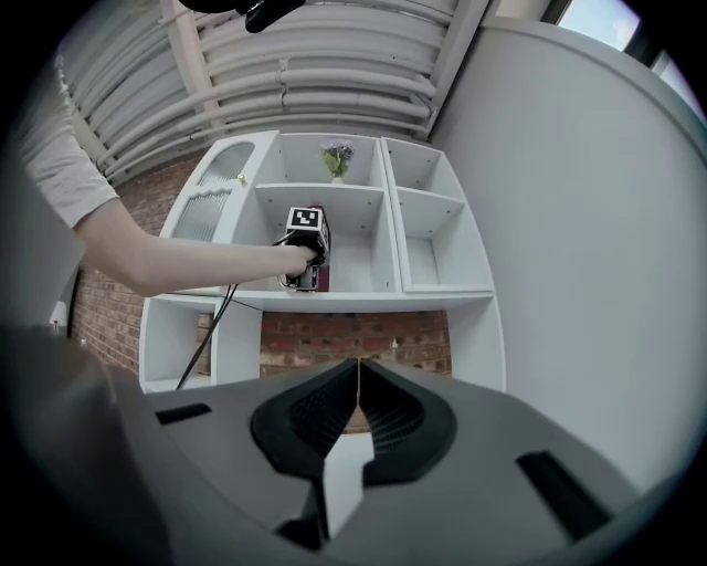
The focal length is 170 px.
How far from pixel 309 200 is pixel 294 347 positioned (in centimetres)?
51.2

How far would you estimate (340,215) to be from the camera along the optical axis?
1.791 ft

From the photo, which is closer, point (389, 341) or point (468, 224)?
point (468, 224)

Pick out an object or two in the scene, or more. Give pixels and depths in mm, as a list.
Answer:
- flowers [337,158]: 519 mm

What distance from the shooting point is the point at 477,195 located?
2.374 ft

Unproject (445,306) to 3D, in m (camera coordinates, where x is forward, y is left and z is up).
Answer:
(0.523, -0.304, -0.092)

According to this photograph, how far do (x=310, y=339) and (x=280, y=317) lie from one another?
0.479ft

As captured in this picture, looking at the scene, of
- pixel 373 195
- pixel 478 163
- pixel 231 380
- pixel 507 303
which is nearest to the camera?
pixel 231 380

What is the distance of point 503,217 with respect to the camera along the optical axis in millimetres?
584

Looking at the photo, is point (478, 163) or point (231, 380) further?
point (478, 163)

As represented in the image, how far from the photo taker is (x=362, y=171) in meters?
0.674

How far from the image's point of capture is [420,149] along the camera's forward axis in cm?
56.3

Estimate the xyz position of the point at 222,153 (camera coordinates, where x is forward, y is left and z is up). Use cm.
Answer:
(43.9, 51.0, 48.4)

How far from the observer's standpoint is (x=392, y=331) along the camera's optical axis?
0.634 metres

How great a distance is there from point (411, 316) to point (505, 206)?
665 mm

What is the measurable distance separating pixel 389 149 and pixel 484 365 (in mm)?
852

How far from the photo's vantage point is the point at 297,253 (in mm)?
305

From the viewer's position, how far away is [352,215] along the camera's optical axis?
1.798ft
